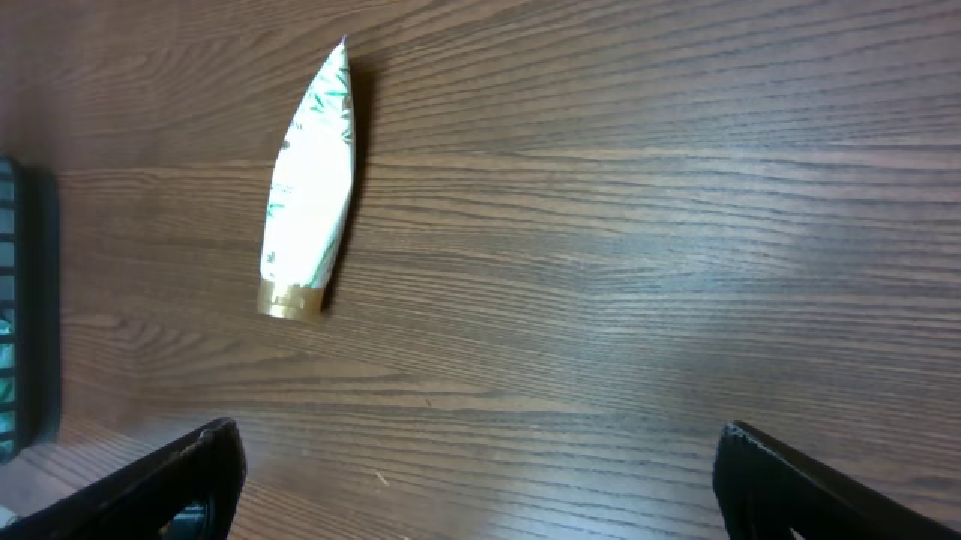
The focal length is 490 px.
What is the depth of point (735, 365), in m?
0.27
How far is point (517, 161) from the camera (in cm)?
33.2
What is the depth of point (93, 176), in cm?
54.8
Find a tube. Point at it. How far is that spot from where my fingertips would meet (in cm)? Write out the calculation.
Where the fingertips would meet: at (475, 446), depth ≈ 9.5 cm
Tube: at (311, 185), depth ≈ 36.1 cm
Forward = object depth − fingertip depth = 36.1 − 9.5 = 26.6 cm
Right of the fingertips ≈ -12.2 cm
Down from the fingertips ≈ -9.6 cm
Straight-line distance = √(forward² + right² + down²) = √(26.6² + (-12.2)² + (-9.6)²) = 30.8 cm
